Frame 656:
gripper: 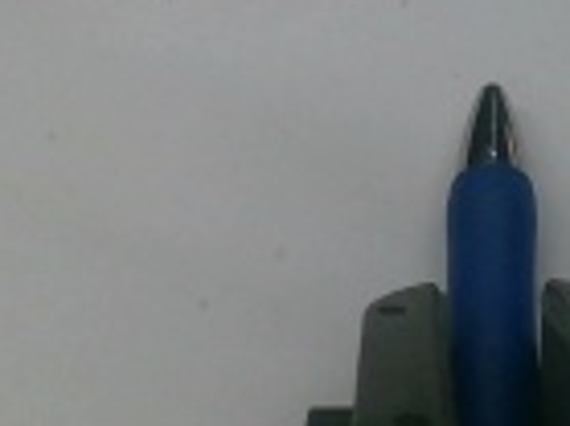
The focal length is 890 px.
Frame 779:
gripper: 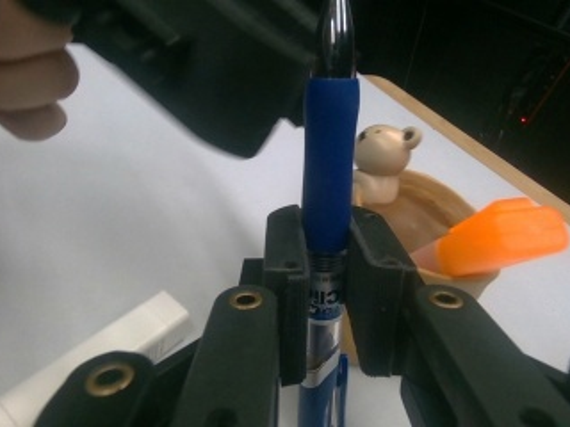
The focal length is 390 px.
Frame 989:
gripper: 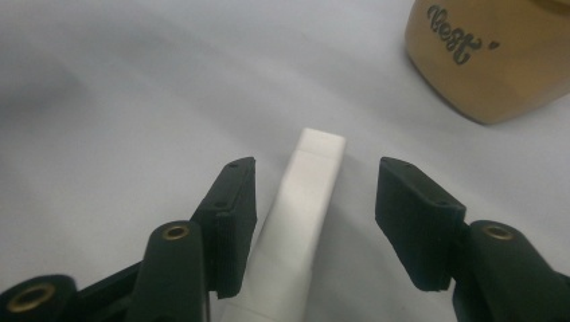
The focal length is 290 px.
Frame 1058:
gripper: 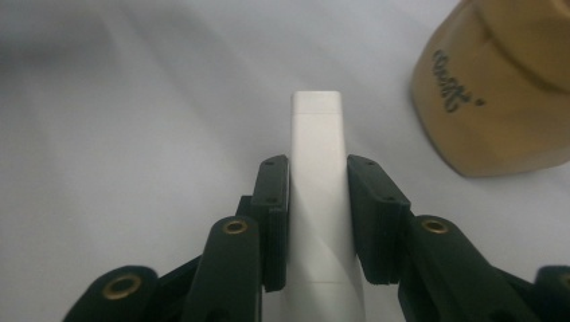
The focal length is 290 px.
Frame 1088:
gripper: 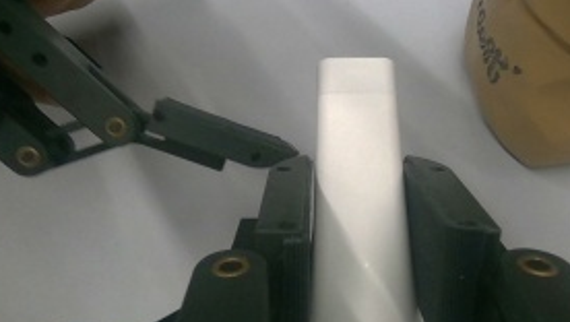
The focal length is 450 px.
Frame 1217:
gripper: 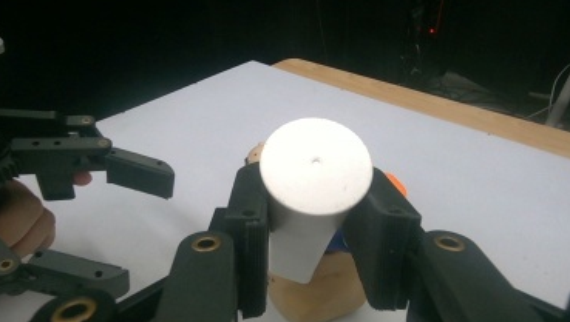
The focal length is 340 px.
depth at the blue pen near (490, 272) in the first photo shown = 3.5 inches
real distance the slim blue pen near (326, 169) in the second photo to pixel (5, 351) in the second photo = 6.3 inches
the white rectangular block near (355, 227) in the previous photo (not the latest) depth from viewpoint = 3.0 inches
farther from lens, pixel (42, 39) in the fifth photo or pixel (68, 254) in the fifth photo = pixel (68, 254) in the fifth photo
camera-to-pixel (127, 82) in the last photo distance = 40.6 inches
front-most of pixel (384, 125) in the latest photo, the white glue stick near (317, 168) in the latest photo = the white glue stick near (317, 168) in the latest photo
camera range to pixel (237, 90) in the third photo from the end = 6.5 inches
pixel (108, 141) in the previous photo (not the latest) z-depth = 4.6 inches
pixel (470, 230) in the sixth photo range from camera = 10.7 inches
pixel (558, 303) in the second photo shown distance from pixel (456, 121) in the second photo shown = 52.3 inches
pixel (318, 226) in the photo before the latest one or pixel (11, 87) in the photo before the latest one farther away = pixel (11, 87) in the photo before the latest one
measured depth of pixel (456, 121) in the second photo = 57.5 inches
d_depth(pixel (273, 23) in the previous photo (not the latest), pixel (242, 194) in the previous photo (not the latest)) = 1.7 inches
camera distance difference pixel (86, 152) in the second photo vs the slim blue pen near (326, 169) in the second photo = 7.2 inches
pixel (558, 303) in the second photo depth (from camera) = 11.0 inches
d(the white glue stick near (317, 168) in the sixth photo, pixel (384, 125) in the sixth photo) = 13.9 inches
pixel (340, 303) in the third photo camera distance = 4.1 inches
